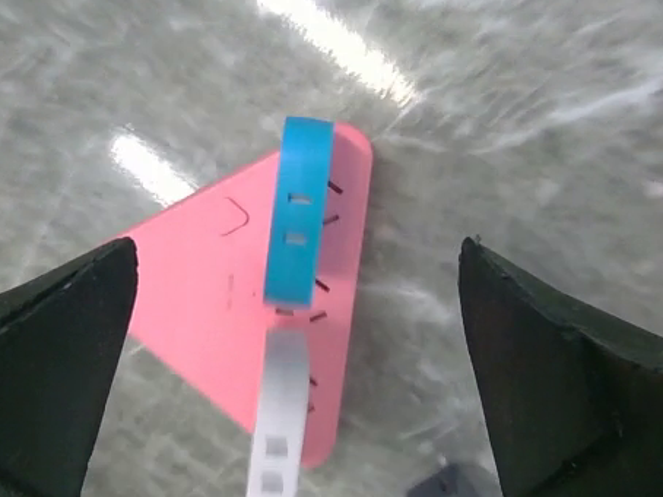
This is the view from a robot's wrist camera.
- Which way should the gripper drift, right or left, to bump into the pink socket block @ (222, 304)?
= left
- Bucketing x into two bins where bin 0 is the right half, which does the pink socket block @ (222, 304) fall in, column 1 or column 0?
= column 1
